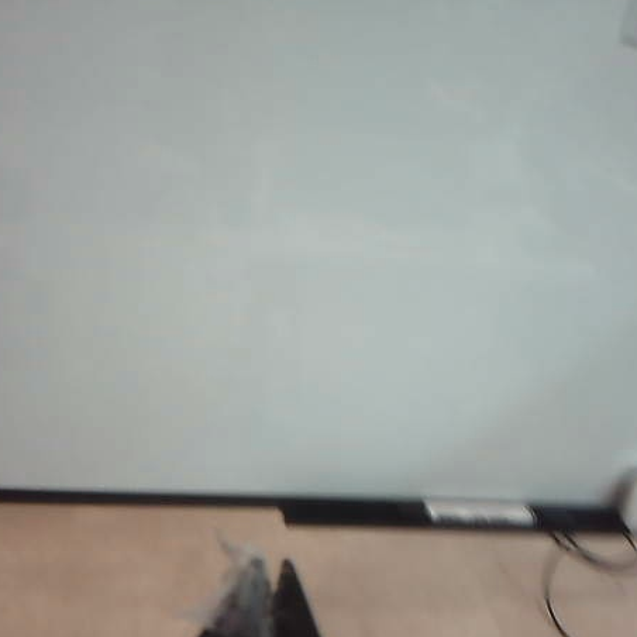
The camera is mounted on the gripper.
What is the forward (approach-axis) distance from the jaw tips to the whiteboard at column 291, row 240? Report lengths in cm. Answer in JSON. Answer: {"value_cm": 40.3}
